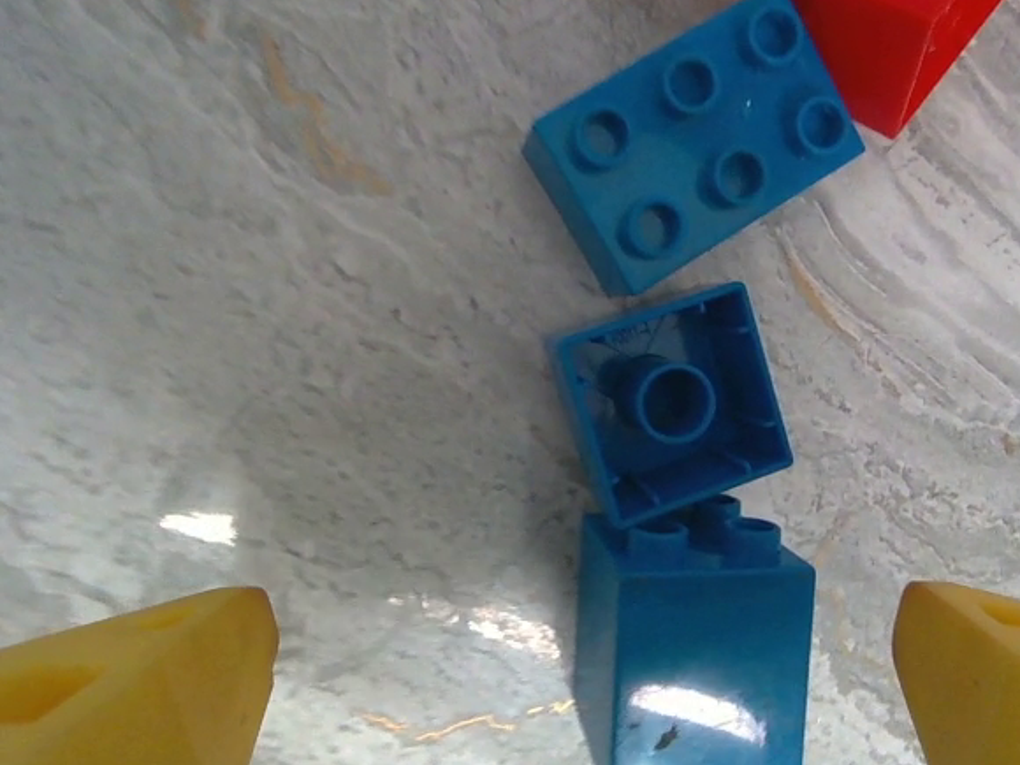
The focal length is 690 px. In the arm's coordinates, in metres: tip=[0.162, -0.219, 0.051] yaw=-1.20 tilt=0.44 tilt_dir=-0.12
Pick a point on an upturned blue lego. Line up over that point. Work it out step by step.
Upturned blue lego: pixel (672, 403)
Where the gripper would land: (536, 537)
Gap right in the picture ≈ 0.020 m
Gap up in the picture ≈ 0.027 m
Picture right, in the arm's axes = (cos(yaw), sin(yaw)) = (cos(-1.20), sin(-1.20)) = (0.362, -0.932)
Picture up, in the arm's axes = (-sin(yaw), cos(yaw)) = (0.932, 0.362)
Move = gap right × picture right + gap up × picture up = 0.020 × (0.362, -0.932) + 0.027 × (0.932, 0.362) = (0.032, -0.009) m
Goal = tip + move = (0.162, -0.219) + (0.032, -0.009) = (0.194, -0.228) m
Length of the move = √(0.032² + (-0.009)²) = 0.033 m
Lined up already (within 0.02 m)? 0.033 ≥ 0.02, so no
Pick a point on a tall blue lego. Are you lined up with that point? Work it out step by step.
Tall blue lego: pixel (695, 646)
Where the gripper would land: (536, 537)
Gap right in the picture ≈ 0.019 m
Gap up in the picture ≈ -0.009 m
Picture right, in the arm's axes = (cos(yaw), sin(yaw)) = (cos(-1.20), sin(-1.20)) = (0.362, -0.932)
Picture up, in the arm's axes = (-sin(yaw), cos(yaw)) = (0.932, 0.362)
Move = gap right × picture right + gap up × picture up = 0.019 × (0.362, -0.932) + (-0.009) × (0.932, 0.362) = (-0.002, -0.021) m
Goal = tip + move = (0.162, -0.219) + (-0.002, -0.021) = (0.160, -0.240) m
Length of the move = √((-0.002)² + (-0.021)²) = 0.021 m
Lined up (within 0.02 m)? 0.021 ≥ 0.02, so no
